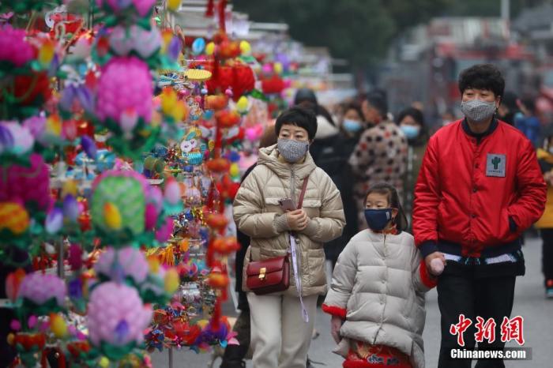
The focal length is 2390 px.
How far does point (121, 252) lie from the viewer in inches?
371

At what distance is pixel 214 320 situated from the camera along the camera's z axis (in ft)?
40.4

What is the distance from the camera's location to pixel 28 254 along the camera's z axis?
10.4m

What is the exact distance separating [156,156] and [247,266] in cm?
134

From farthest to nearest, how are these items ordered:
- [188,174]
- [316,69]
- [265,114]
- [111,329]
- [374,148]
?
[316,69] > [265,114] > [374,148] > [188,174] > [111,329]

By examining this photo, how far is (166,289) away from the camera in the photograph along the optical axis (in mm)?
9820

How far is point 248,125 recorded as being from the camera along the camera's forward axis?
81.0 ft

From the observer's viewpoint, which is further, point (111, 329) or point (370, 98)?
point (370, 98)

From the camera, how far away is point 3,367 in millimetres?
11172

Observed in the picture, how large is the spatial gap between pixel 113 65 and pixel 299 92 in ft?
42.5

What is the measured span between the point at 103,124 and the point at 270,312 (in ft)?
15.4

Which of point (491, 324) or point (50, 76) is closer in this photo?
point (50, 76)

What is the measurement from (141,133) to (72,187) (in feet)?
1.76

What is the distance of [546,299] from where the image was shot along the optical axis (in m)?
23.2

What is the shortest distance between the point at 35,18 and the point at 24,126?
0.87 m

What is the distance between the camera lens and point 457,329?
1316 cm

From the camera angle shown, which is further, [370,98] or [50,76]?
[370,98]

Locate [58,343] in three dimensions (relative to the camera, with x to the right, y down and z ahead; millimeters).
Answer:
(-944, 692, 10344)

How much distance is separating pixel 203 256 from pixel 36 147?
6573 millimetres

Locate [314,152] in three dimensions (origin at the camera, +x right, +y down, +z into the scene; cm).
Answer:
(32, -27, 2033)

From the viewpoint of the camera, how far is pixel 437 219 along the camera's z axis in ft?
44.1

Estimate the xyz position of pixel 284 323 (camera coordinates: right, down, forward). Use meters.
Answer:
(0.04, 0.83, 14.18)

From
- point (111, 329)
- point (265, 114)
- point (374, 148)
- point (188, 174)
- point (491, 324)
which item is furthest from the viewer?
point (265, 114)
